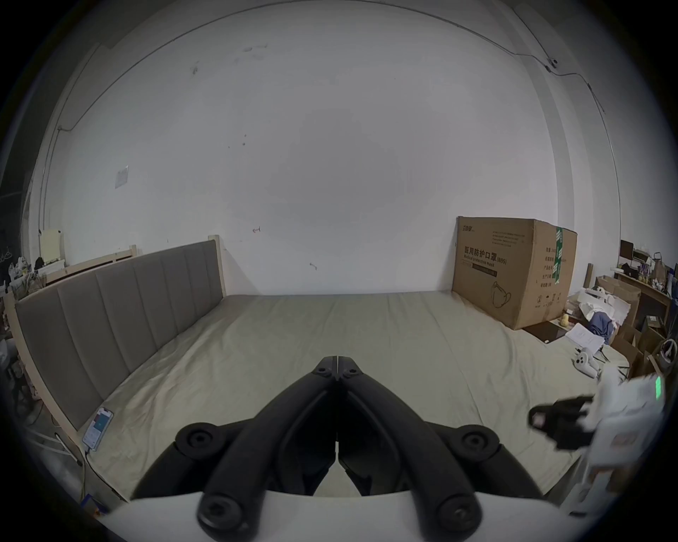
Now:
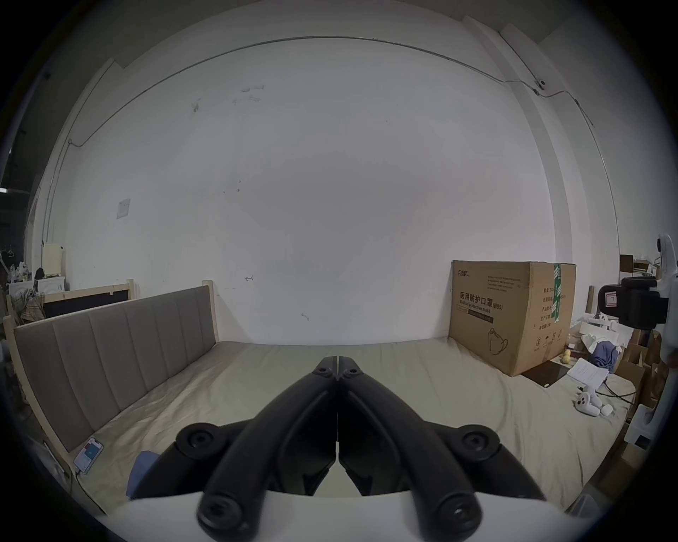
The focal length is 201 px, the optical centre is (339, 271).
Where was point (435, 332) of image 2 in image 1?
[439, 284]
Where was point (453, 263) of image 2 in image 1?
[459, 218]
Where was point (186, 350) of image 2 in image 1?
[195, 304]
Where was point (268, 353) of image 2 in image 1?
[277, 303]
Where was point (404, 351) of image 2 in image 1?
[410, 300]
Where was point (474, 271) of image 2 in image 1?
[478, 227]
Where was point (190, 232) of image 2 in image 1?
[194, 189]
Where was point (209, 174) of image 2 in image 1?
[212, 130]
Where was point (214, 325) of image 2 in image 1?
[221, 280]
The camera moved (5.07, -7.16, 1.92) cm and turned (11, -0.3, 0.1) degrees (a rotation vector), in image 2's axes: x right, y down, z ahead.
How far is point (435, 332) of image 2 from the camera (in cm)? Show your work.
Same point in image 1: (439, 284)
Lens distortion: too large to triangulate
Depth by eye ≈ 118.9 cm
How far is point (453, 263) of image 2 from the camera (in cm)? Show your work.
Same point in image 1: (459, 218)
Lens distortion: too large to triangulate
Depth by eye ≈ 116.1 cm
